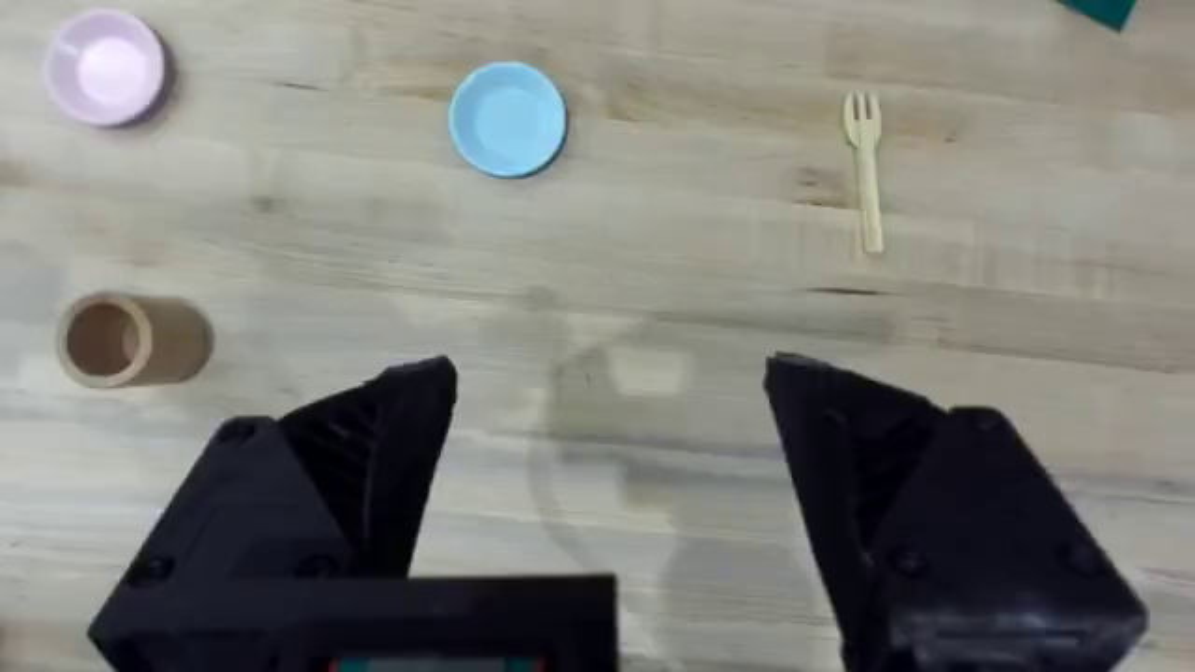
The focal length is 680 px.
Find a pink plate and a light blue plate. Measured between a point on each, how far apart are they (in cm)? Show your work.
Pink plate: at (105, 70), depth ≈ 46.3 cm
Light blue plate: at (506, 120), depth ≈ 47.0 cm
Gap across the image ≈ 27.4 cm
Depth gap = 47.0 - 46.3 = 0.7 cm
Straight-line distance = √(gap across the image² + depth gap²) = √(27.4² + 0.7²) = 27.4 cm
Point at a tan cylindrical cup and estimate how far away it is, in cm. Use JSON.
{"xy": [131, 340], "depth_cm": 44.2}
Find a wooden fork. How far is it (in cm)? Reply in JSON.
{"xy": [863, 170], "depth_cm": 47.8}
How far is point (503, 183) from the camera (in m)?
0.473
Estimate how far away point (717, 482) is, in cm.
47.1
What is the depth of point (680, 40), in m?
0.481
